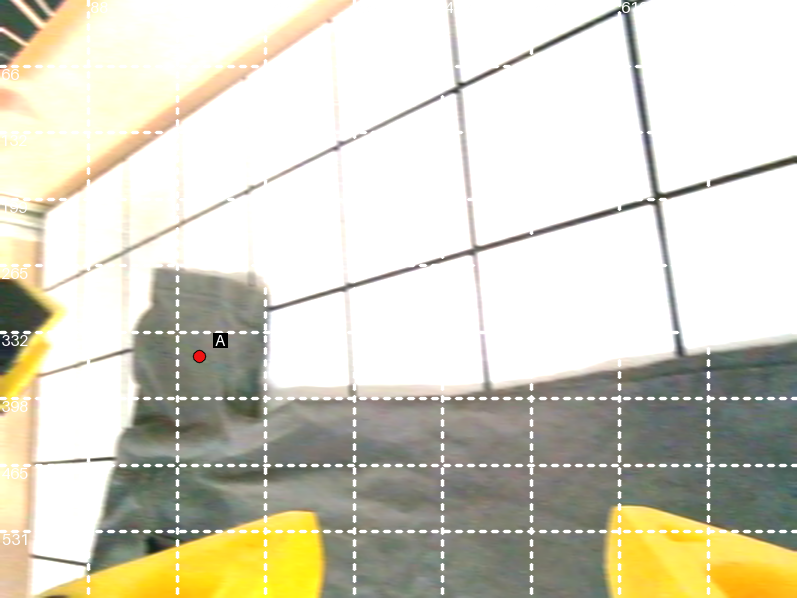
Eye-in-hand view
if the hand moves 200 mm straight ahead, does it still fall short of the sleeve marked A Yes
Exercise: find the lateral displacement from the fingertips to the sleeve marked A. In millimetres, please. Left by 208 mm
